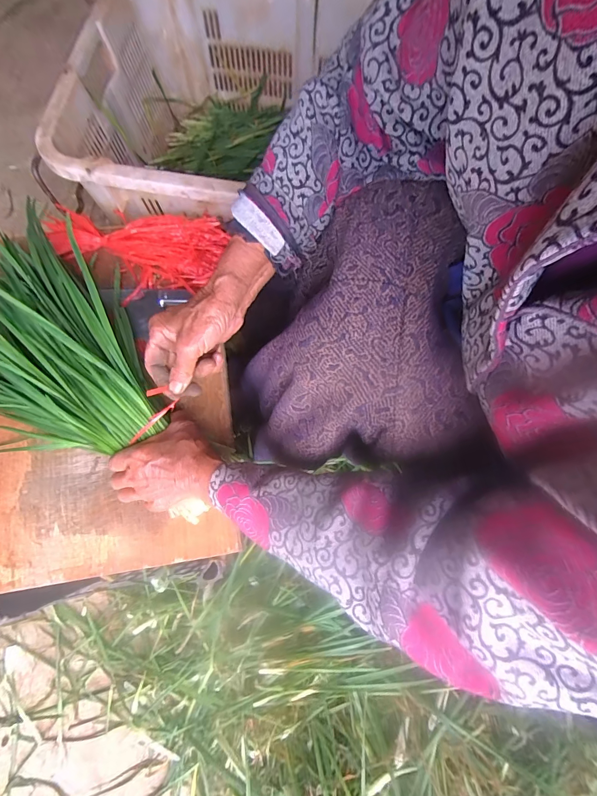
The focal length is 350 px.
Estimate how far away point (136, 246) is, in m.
0.522
